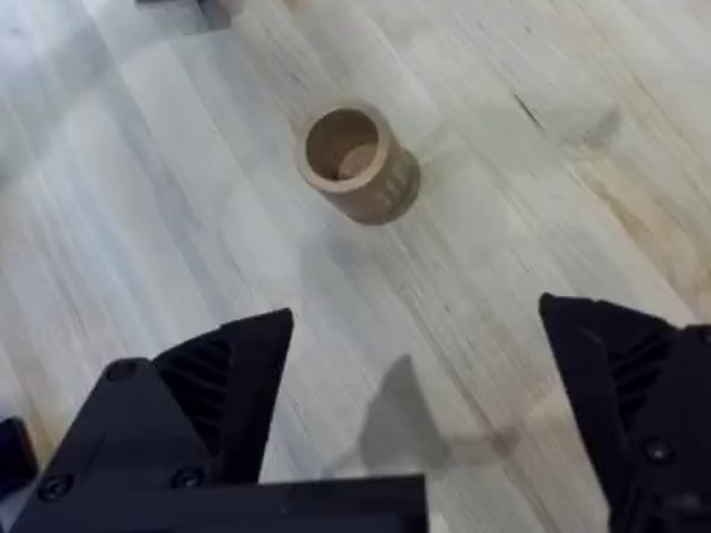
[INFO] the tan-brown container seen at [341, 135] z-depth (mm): 334
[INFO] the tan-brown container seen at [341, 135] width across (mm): 52
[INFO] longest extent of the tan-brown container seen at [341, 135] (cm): 7.7
